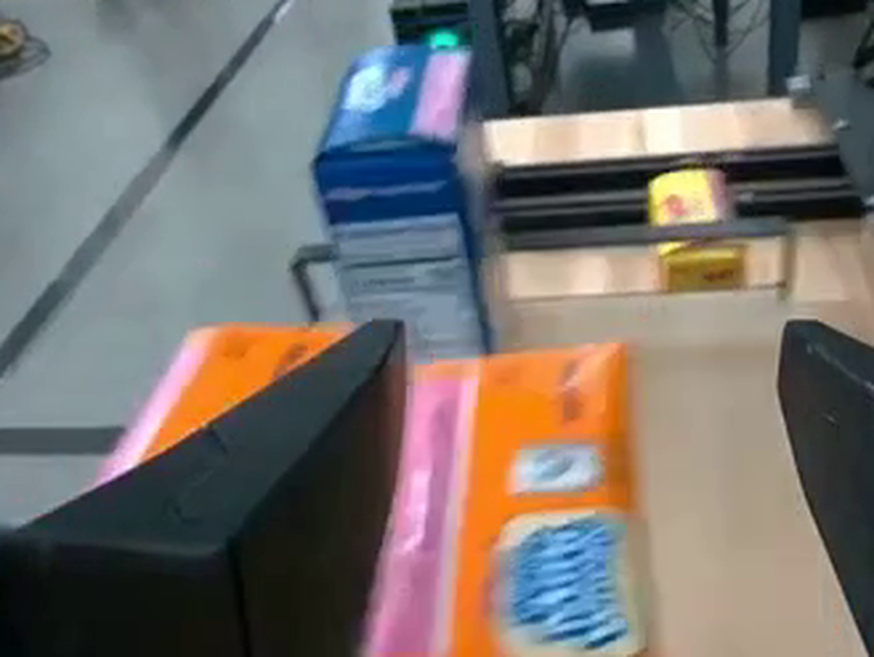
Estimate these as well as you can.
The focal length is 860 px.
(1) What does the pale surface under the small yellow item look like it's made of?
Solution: It looks like it's made of light-coloured wood.
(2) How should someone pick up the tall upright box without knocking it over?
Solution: Grip it gently on two opposite sides and lift it straight up, so it doesn't tip or get crushed.
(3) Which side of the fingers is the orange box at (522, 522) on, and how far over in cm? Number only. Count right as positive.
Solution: -1.1
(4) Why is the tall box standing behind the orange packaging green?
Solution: That tall box is actually mostly blue, with a pink patch on its top.
